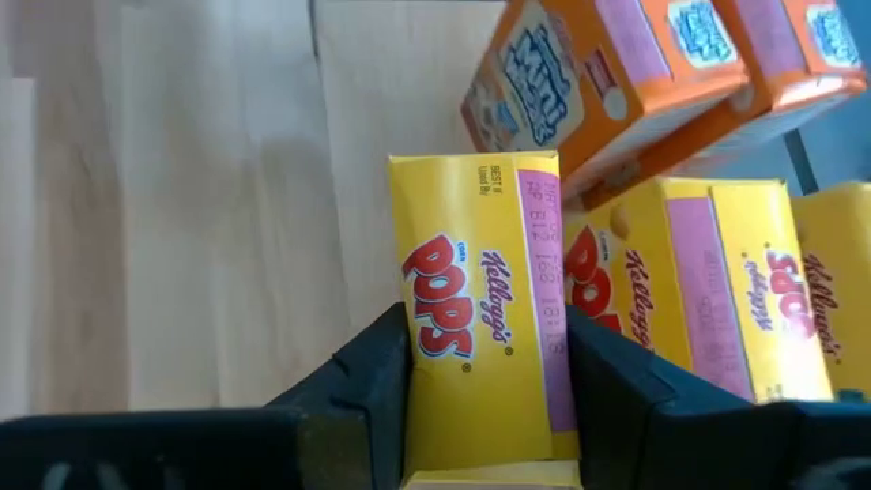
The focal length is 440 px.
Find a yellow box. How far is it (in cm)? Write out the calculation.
Pixel: (477, 202)
Endpoints: (409, 320), (563, 311)
Apparent span = √((563 - 409)² + (320 - 311)²) = 154 px
True span ≈ 3.0 cm
Depth = focal length × true span / apparent span = 440 × 3.0 / 154 = 8.6 cm
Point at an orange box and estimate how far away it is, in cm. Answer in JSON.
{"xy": [603, 70], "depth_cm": 13.3}
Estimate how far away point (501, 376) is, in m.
0.082
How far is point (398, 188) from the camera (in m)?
0.090
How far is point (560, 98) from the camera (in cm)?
15.7
